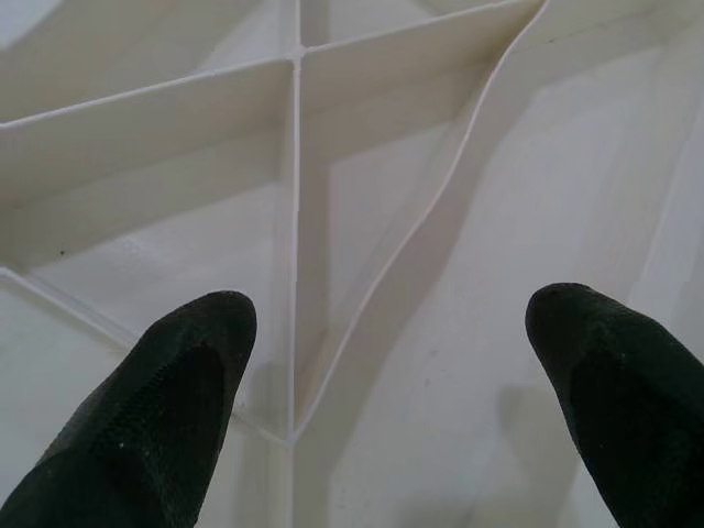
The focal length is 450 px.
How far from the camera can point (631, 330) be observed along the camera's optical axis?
0.072m

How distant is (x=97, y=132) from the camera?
4.28 inches

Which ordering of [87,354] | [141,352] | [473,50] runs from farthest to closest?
[473,50], [87,354], [141,352]

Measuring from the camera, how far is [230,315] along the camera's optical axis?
0.087 meters

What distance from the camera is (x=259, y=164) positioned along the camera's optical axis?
0.136 metres

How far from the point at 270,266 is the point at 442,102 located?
0.086 m

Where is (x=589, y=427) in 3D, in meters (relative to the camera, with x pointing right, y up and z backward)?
(0.040, -0.029, -0.076)

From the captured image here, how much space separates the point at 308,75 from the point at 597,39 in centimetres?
14.2

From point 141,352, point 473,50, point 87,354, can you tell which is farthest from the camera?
point 473,50

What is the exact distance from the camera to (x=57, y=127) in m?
0.102

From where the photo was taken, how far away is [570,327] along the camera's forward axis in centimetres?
8.4

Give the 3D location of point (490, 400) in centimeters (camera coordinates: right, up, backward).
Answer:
(4.5, -4.7, -14.7)

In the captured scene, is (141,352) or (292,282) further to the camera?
(292,282)

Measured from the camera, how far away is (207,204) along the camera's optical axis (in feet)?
0.428

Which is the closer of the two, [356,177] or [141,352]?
[141,352]

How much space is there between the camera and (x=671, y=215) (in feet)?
0.611

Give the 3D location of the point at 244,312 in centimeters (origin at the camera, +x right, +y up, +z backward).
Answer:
(-2.2, -1.1, -9.3)

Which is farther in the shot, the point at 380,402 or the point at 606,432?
the point at 380,402

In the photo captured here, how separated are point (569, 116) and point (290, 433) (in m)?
0.160

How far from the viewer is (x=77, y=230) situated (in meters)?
0.118

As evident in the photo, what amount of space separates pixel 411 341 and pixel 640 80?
0.522 feet

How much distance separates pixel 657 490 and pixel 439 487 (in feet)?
0.280

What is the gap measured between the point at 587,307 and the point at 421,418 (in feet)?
0.243
